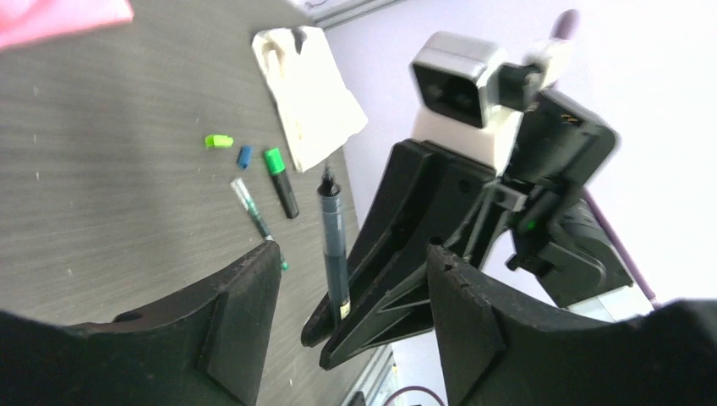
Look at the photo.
The gripper must shift which way to line up with the green pen at pixel (x=238, y=183), left or right?
(1) right
(2) left
(2)
Does the bright green cap at pixel (x=272, y=156) appear on the right-hand side relative to the gripper?
(1) No
(2) Yes
(1)
Teleop check — nudging the hand 9 cm forward, would it still be short of the pink cloth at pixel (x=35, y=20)?
(1) No
(2) Yes
(2)
Left of the end effector or right of it, where's the pink cloth?
(1) right
(2) left
(2)
